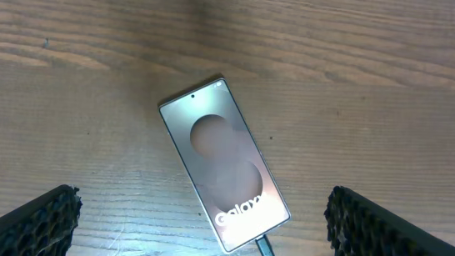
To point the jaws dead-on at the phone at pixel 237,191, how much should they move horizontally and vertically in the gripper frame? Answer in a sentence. Shift 1.3 inches to the right and 4.9 inches down.
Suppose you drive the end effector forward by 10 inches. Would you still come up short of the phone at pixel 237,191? No
